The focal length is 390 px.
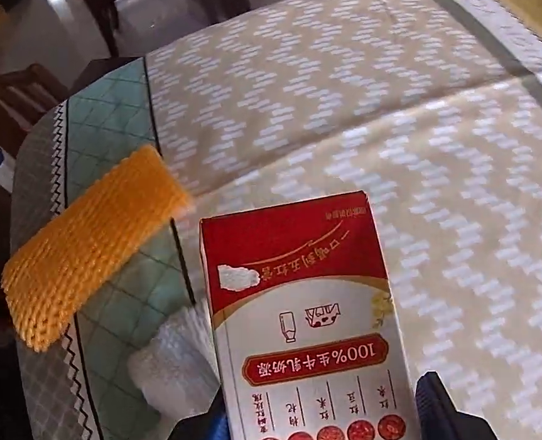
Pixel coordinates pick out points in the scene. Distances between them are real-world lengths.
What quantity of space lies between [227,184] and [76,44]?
2100 mm

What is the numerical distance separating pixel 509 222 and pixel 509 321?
0.194ft

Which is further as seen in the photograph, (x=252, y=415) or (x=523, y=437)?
(x=523, y=437)

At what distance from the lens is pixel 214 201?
0.760 feet

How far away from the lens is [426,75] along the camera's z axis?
25.4cm

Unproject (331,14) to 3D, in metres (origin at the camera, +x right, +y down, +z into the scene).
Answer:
(0.045, -0.183, 0.305)

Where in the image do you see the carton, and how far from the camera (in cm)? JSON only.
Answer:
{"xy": [324, 398], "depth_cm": 8.5}

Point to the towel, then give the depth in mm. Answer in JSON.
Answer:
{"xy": [179, 366], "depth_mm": 186}

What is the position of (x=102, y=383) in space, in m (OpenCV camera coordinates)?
(-0.101, 0.088, 0.194)

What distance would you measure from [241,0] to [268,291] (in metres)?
1.66

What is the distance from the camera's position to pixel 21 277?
0.670 feet

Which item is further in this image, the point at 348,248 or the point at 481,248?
the point at 481,248

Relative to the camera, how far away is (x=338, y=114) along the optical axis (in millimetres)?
247

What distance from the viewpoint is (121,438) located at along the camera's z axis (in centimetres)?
17.7

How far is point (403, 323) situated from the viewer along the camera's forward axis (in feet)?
0.59

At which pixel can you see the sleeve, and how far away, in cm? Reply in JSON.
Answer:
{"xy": [92, 247], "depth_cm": 20.4}

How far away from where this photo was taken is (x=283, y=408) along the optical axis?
0.09 m

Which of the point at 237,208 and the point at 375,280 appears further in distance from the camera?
the point at 237,208

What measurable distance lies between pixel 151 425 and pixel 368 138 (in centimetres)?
20.9

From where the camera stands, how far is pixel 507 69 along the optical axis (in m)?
0.25
